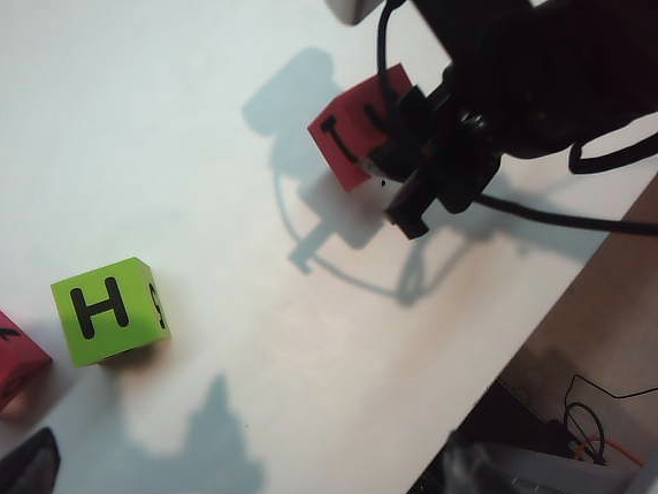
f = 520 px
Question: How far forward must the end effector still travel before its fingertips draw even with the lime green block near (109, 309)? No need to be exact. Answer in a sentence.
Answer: Along where the gripper points, the separation between its tips and the lime green block near (109, 309) is 18 centimetres.

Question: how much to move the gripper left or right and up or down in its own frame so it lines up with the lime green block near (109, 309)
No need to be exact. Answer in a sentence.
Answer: The in-plane displacement from the gripper axis to the lime green block near (109, 309) amounts to 10 centimetres left and 11 centimetres down.

